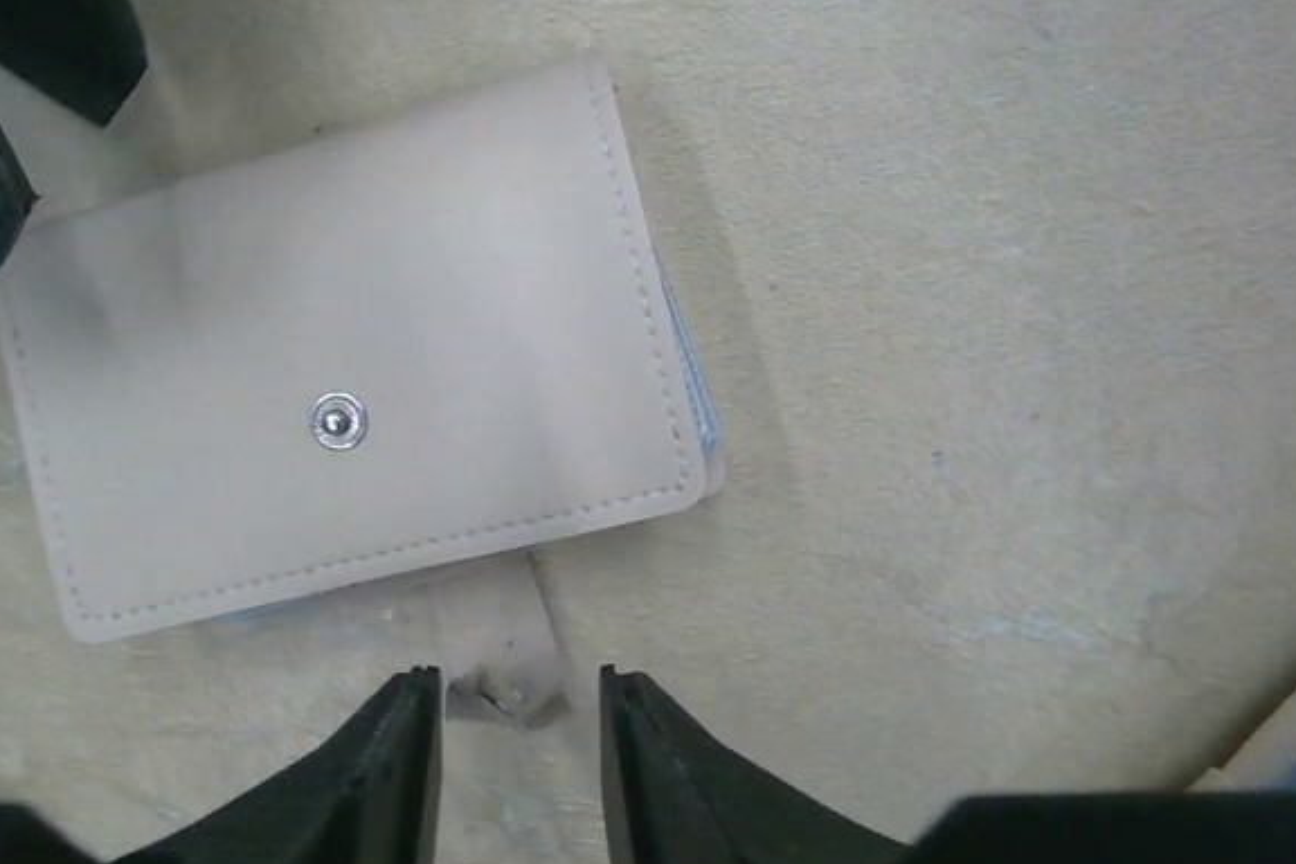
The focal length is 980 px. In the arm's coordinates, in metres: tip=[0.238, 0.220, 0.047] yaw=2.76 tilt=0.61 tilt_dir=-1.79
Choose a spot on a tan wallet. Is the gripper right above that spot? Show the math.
Tan wallet: at (347, 354)
Where the gripper would land: (544, 631)
Gap right in the picture ≈ -0.028 m
Gap up in the picture ≈ 0.053 m
Picture right, in the arm's axes = (cos(yaw), sin(yaw)) = (cos(2.76), sin(2.76)) = (-0.928, 0.372)
Picture up, in the arm's axes = (-sin(yaw), cos(yaw)) = (-0.372, -0.928)
Move = gap right × picture right + gap up × picture up = -0.028 × (-0.928, 0.372) + 0.053 × (-0.372, -0.928) = (0.006, -0.060) m
Goal = tip + move = (0.238, 0.220) + (0.006, -0.060) = (0.244, 0.160) m
Length of the move = √(0.006² + (-0.060)²) = 0.060 m
Lined up (within 0.02 m)? 0.060 ≥ 0.02, so no
